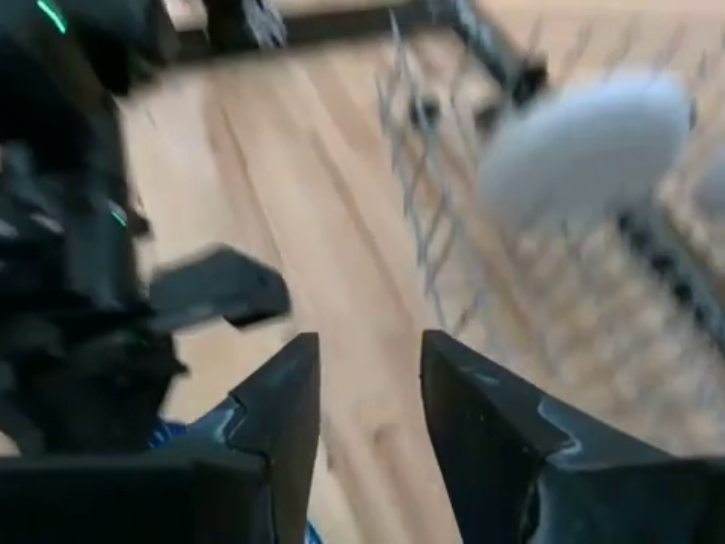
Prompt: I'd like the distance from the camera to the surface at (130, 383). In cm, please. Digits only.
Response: 18.1

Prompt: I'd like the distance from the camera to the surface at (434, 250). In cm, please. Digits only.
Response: 57.5

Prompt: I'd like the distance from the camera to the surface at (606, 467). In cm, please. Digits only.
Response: 5.3

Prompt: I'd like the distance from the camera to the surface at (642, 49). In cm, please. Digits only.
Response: 85.6

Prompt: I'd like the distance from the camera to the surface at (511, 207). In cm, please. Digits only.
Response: 48.3

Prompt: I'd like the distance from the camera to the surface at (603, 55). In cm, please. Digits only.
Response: 82.5

